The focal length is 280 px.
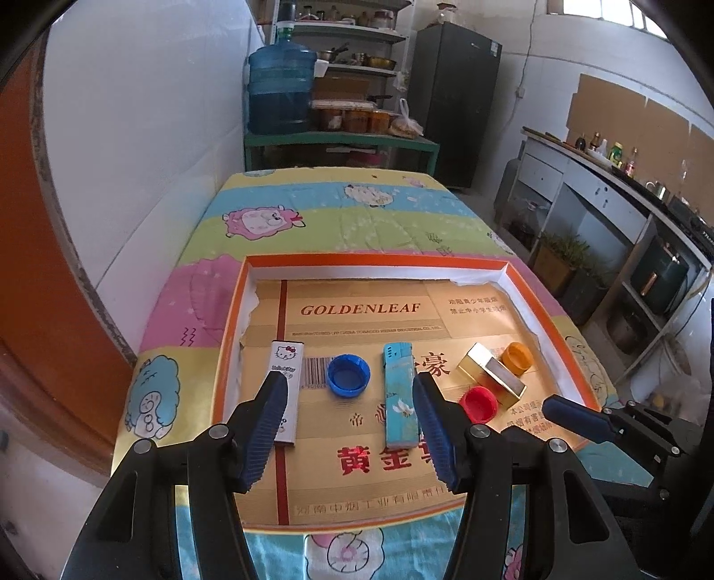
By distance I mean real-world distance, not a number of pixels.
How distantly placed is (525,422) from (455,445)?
0.167 meters

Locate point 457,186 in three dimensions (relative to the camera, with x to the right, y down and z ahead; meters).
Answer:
(0.929, -1.057, 2.148)

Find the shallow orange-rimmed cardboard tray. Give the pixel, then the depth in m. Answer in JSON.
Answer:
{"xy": [232, 330], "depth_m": 0.195}

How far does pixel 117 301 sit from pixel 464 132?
242.1 centimetres

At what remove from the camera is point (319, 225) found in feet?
1.215

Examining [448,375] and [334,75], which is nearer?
[448,375]

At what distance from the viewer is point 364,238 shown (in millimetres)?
354

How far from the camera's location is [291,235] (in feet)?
1.137

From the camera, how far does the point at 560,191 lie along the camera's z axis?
0.986 m

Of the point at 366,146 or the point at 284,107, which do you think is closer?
the point at 284,107

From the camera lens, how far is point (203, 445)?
2.60 inches

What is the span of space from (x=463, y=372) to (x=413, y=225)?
259 millimetres

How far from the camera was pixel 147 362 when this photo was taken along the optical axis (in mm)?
187

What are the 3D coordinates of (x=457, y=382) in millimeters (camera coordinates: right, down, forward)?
(86, 62, 206)

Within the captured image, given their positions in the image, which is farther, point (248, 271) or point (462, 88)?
point (462, 88)

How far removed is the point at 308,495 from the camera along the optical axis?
13.8 cm

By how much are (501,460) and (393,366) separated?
13.9 cm

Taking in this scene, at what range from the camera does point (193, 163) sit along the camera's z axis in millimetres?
349
